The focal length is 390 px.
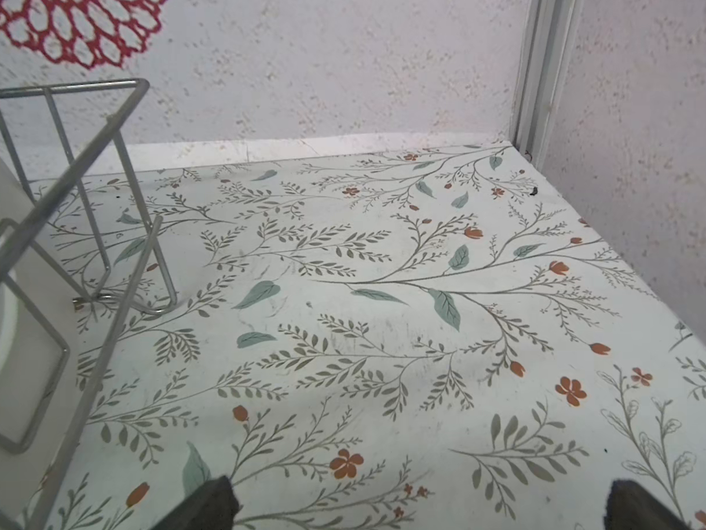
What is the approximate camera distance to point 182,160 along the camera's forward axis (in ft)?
1.58

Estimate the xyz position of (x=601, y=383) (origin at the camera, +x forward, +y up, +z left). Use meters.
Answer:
(0.199, -0.064, -0.143)

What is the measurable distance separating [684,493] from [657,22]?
0.33m

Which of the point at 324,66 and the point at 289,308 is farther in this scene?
the point at 324,66

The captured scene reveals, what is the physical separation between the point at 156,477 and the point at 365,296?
14.4cm

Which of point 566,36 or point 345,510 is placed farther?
point 566,36

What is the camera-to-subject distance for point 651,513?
67 mm

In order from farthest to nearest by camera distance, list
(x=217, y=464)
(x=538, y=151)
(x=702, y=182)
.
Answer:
(x=538, y=151), (x=702, y=182), (x=217, y=464)

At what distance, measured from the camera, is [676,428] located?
17.4 cm

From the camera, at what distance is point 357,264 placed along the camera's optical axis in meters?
0.30

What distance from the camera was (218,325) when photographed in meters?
0.27

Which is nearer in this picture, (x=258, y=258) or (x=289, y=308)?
(x=289, y=308)

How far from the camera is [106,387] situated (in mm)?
239

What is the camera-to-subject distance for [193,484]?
19.1 cm

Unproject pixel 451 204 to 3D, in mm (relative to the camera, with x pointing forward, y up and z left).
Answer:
(352, 53, -93)

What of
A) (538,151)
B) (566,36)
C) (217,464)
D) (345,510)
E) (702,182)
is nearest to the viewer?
(345,510)

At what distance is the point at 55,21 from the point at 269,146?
0.20 metres

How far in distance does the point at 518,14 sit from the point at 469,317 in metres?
0.36

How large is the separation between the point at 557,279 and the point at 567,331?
4.8cm

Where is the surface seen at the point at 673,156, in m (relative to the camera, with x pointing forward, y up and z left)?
(0.281, 0.085, -0.264)

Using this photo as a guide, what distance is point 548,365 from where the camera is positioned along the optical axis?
213 mm

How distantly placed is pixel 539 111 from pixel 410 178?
0.650 feet

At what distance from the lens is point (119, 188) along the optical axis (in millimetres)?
415
